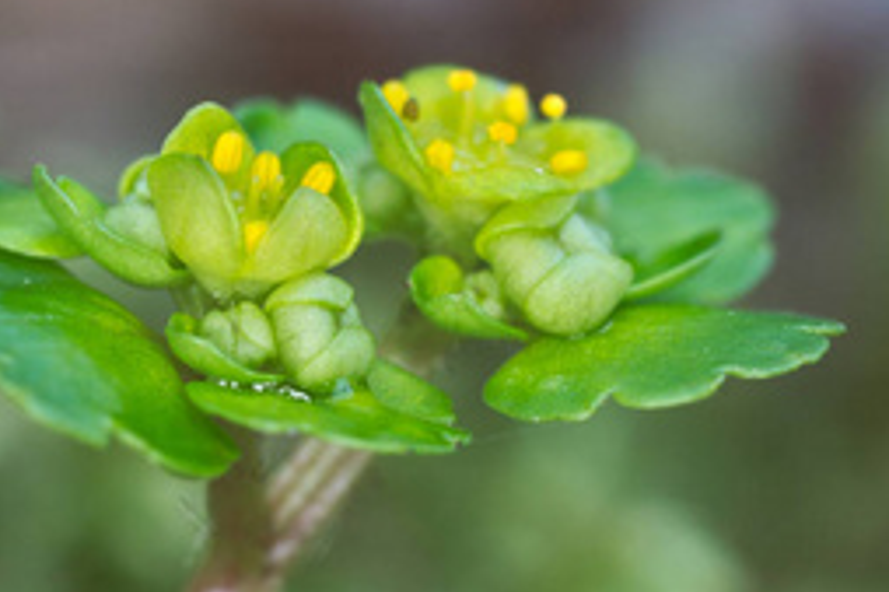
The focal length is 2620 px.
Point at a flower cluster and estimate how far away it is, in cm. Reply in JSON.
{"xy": [316, 222], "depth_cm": 5.3}
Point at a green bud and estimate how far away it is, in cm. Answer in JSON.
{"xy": [558, 274], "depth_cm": 5.5}
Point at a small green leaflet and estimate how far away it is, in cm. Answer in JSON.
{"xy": [54, 348], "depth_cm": 5.1}
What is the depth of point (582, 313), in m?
0.06
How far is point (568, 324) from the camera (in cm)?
5.5
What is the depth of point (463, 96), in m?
0.06
